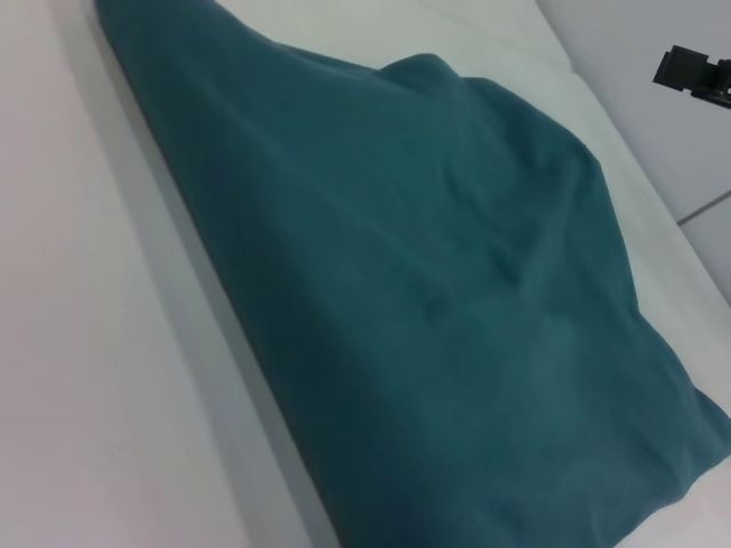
Q: What's the camera depth reading for the surface at (271, 241)? Answer in inches.
A: 9 inches.
Q: What's the camera depth reading for the surface at (316, 427)? Answer in inches.
A: 8 inches.
Q: What's the camera depth reading for the surface at (699, 38)? Answer in inches.
A: 27 inches.
Q: What's the camera depth reading for the surface at (49, 172)? Answer in inches.
A: 8 inches.
Q: What's the camera depth reading for the surface at (592, 79)? Answer in inches.
A: 29 inches.
